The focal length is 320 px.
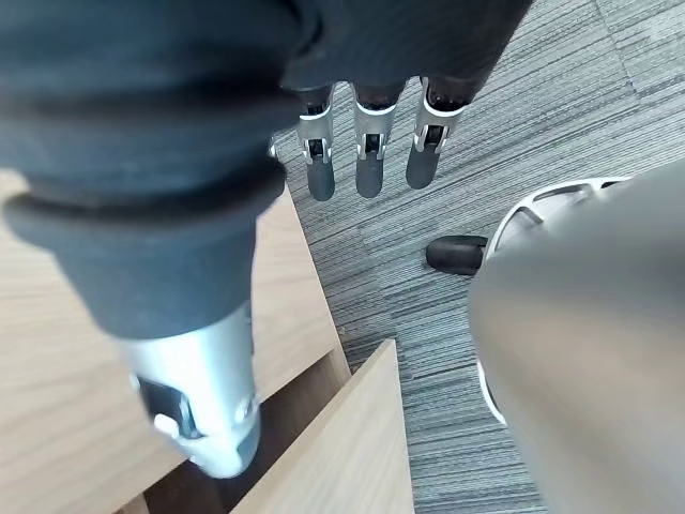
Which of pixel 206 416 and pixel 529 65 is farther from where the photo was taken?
pixel 529 65

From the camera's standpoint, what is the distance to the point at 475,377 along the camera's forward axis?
0.564m

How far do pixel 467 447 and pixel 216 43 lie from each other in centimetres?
68.2

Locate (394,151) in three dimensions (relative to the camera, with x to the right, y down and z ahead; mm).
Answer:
(114, -216, 595)

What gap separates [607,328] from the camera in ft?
0.458

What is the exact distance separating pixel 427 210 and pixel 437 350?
0.830 feet

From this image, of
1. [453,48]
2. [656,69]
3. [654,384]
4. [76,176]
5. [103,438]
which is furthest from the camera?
[656,69]

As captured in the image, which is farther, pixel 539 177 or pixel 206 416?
pixel 539 177

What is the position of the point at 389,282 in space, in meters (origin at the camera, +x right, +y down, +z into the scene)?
(0.107, 0.024, 0.611)

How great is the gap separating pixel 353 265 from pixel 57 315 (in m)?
0.476

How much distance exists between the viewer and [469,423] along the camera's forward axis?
57.1cm

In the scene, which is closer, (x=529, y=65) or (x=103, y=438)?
(x=103, y=438)

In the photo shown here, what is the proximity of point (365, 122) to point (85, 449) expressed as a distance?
0.257 m

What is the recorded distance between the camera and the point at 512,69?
0.519 metres

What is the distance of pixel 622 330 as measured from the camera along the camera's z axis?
0.134m

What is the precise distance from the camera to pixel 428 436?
59.6 centimetres

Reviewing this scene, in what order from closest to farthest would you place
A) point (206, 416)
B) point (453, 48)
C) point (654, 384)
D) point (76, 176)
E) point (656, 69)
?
1. point (76, 176)
2. point (453, 48)
3. point (206, 416)
4. point (654, 384)
5. point (656, 69)

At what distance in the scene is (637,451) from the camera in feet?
0.352

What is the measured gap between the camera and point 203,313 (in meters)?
0.068

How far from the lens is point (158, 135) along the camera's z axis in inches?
1.59

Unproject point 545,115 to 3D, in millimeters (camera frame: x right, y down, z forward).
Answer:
(333, -241, 505)

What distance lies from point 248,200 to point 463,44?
5.6cm

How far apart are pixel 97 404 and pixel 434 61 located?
0.898 feet
